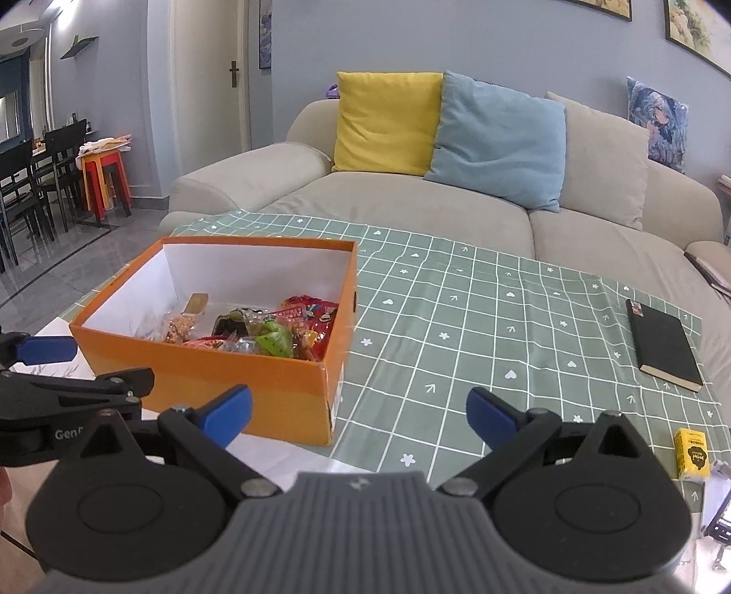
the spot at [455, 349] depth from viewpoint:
430 millimeters
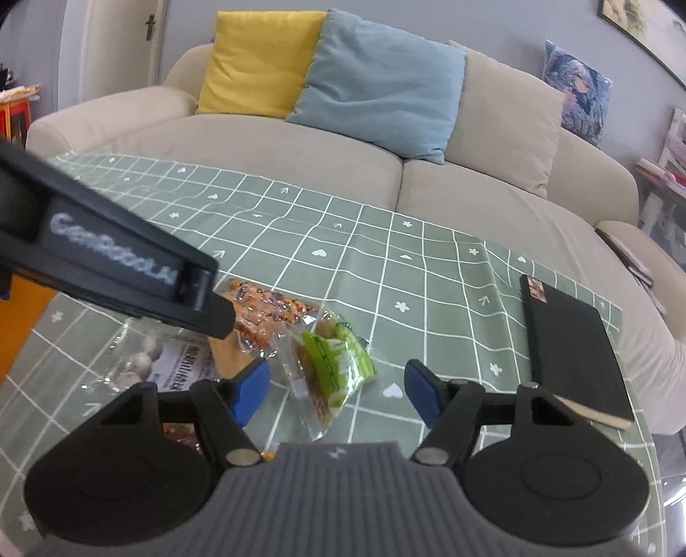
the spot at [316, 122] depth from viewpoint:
761 millimeters
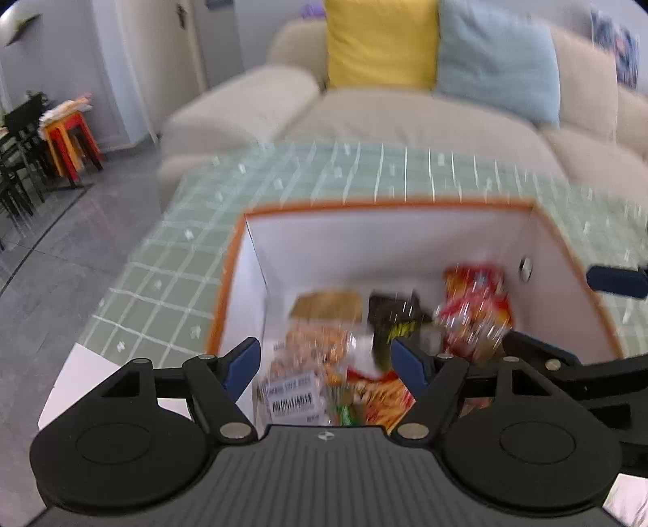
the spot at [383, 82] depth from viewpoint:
839 millimeters
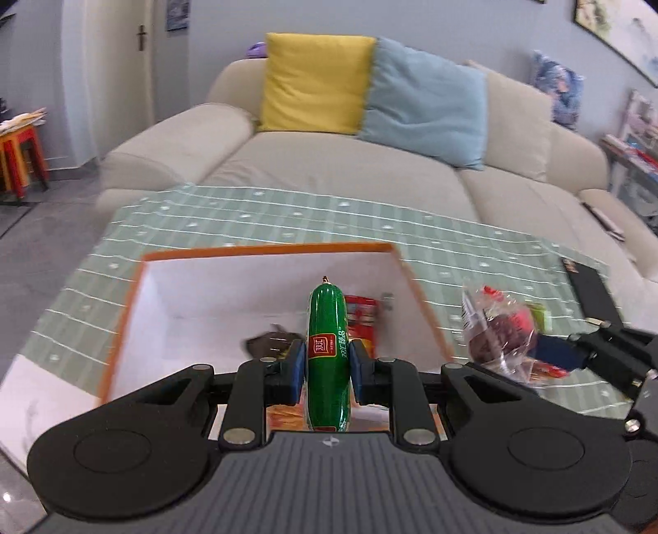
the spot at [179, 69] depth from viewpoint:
1901 millimeters
